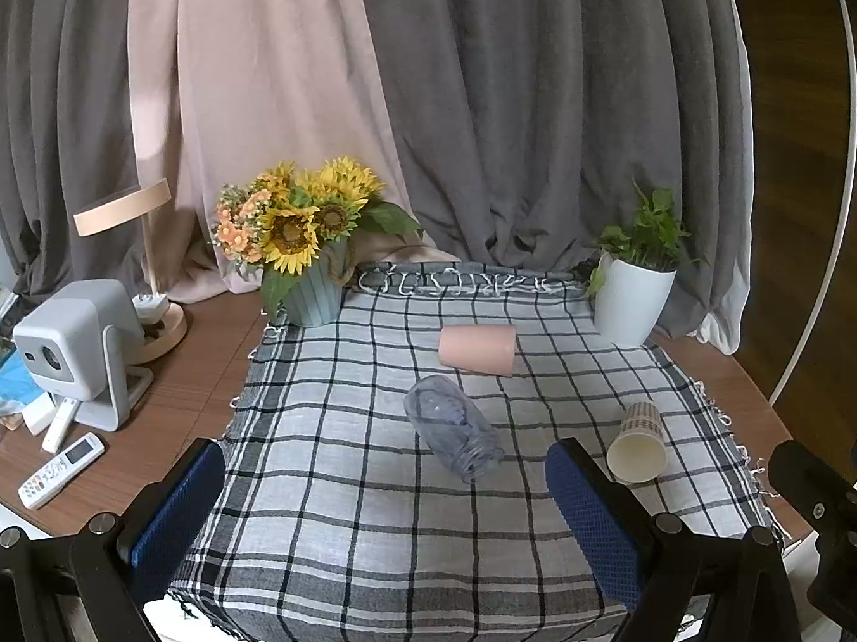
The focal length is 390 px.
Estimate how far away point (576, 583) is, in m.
0.279
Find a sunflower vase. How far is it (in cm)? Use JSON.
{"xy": [309, 256], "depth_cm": 50.6}
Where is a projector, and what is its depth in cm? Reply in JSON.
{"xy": [73, 345], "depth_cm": 36.9}
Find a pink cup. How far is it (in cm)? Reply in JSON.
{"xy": [477, 349], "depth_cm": 52.1}
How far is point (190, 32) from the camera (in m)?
0.474
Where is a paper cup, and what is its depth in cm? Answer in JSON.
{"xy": [638, 443], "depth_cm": 35.2}
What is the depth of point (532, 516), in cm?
35.1
